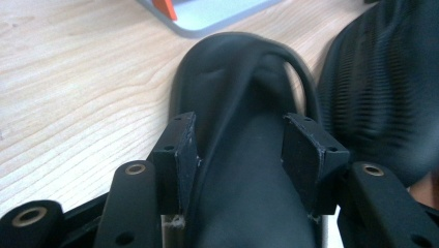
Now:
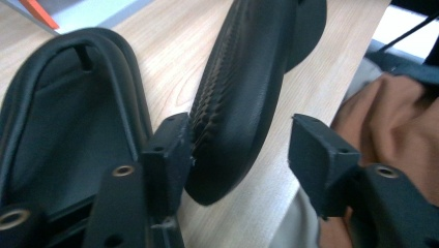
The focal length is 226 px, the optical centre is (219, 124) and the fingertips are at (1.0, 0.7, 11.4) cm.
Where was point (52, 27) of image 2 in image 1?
[171, 18]
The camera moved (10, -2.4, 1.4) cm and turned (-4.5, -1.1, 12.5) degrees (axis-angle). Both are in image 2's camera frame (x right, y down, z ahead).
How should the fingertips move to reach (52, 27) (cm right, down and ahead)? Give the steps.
In image 1: (171, 18)
Lens distortion: small
Corrected for the turn = (171, 18) rotated by (4.5, 1.1, -12.5) degrees = (149, 9)
Parallax in x = 149 - 52 = 97 px
Pixels from centre = 149 - 219 = -70 px
Depth = (focal length × move right - pixels from centre × move ahead) / parallax = (226 × 10 - (-70) × 1.4) / 97 = (2260 - (-98)) / 97 = 2358 / 97 = 24.3 cm
Right of the camera ≈ -18.3 cm
Down from the camera ≈ -10.6 cm
From the fingertips = (right, down, depth) - fingertips = (-18.3, -10.6, 24.3) - (1.0, 0.7, 11.4) = (-19.3, -11.3, 12.9) cm
Between the fingers? no
